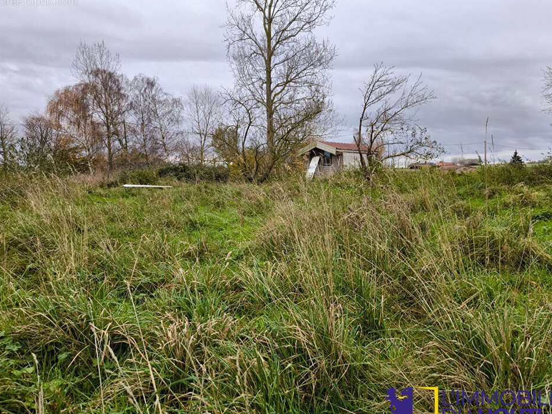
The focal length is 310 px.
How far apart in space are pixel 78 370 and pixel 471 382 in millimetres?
2164

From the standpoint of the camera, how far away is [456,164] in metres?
7.98

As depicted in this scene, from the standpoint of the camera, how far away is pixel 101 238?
352 centimetres

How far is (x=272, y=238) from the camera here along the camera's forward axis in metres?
3.52

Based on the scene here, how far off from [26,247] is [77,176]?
726 cm

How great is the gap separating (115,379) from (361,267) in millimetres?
1825

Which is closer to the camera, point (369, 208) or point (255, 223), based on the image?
point (369, 208)

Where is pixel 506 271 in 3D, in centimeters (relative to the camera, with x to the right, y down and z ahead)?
(200, 56, 258)

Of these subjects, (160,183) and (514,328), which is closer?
(514,328)

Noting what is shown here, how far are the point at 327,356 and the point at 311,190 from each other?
4086 millimetres

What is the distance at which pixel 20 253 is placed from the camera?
340 centimetres

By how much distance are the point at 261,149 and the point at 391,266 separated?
11091 mm

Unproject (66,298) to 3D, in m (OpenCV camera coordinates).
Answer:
(-1.49, 0.66, 2.25)

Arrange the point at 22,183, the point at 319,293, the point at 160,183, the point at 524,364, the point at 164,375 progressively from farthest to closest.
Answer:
1. the point at 160,183
2. the point at 22,183
3. the point at 319,293
4. the point at 164,375
5. the point at 524,364

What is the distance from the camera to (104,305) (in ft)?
7.55

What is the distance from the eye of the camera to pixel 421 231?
3129 millimetres

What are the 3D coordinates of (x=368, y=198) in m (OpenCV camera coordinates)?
(1.26, -0.12, 4.15)

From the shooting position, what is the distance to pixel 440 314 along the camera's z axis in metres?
1.87

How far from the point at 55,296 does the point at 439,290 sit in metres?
2.70

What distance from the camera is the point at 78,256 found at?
3007 millimetres

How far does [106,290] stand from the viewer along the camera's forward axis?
8.73ft

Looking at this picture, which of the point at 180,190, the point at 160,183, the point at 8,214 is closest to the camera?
the point at 8,214

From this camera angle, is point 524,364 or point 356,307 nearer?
point 524,364
